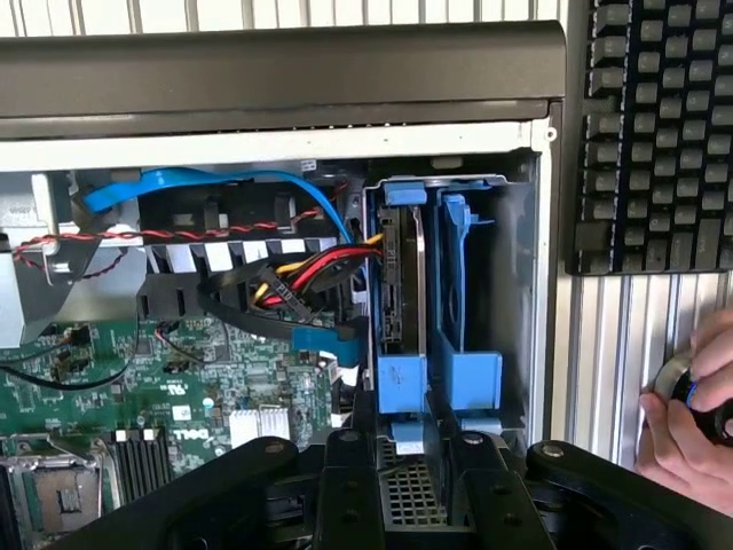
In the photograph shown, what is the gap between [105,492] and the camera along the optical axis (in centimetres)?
35.4

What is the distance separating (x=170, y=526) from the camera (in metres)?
0.074

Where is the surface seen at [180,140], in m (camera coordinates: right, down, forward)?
(-0.068, -0.051, 0.165)

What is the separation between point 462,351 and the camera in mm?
222

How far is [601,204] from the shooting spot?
0.310 meters

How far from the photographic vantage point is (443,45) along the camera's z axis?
162 mm

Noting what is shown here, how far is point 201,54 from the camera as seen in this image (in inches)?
6.29

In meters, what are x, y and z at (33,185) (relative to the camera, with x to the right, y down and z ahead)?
(-0.129, -0.037, 0.173)

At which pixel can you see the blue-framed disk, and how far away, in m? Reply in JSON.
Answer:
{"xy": [423, 298], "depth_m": 0.199}

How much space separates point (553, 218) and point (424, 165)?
5.5 cm

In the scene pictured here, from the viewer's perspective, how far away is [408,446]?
20.3 centimetres

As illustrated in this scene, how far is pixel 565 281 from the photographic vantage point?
0.356 m

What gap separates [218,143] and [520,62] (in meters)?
0.114

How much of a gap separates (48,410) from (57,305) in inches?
4.87

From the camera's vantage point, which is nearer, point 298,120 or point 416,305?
point 298,120

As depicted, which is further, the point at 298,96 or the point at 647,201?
the point at 647,201

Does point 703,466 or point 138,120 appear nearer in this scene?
point 138,120

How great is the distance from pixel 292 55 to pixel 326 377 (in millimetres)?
241
